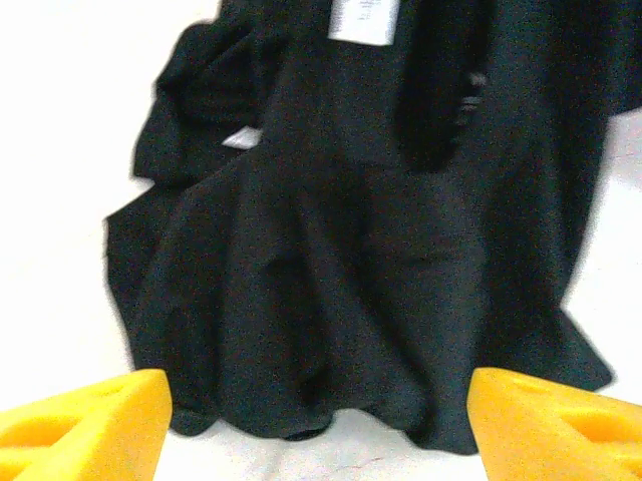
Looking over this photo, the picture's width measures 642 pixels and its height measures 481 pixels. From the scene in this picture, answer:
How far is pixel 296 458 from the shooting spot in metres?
0.188

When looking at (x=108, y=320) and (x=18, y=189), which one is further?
(x=18, y=189)

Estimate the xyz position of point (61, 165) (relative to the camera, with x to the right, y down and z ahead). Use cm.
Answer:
(-18.7, -5.6, 28.8)

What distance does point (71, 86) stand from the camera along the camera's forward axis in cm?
33.4

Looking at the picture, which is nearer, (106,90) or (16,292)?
(16,292)

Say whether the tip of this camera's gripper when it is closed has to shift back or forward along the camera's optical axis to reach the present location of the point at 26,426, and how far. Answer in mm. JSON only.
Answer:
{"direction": "back", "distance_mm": 24}

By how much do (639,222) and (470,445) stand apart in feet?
0.648

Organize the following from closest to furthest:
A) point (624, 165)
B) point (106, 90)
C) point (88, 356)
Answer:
point (88, 356) < point (624, 165) < point (106, 90)

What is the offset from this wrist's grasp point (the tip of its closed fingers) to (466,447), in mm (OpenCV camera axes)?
(61, 48, 66)

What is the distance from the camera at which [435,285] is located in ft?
0.436

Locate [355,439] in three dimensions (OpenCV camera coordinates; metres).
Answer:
(0.020, 0.097, 0.191)

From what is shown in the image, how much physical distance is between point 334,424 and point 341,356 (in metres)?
0.080

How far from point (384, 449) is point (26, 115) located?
1.180 feet

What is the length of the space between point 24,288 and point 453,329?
0.248m

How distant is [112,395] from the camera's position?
0.076 metres

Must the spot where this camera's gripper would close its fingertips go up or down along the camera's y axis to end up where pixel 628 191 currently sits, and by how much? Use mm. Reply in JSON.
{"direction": "up", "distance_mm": 69}

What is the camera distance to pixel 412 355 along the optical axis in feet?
0.452

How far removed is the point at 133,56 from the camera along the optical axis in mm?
353

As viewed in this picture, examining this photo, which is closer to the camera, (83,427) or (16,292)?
(83,427)

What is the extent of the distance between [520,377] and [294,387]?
3.14 inches

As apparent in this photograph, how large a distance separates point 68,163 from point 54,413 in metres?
0.272

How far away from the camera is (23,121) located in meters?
0.313

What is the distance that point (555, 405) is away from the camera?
0.071 metres

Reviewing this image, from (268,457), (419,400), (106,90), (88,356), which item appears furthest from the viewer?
(106,90)

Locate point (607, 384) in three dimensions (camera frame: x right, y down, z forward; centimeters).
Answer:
(13.6, 6.6, 18.1)

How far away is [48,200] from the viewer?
27.2 cm

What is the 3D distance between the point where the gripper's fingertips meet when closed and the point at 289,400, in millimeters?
53
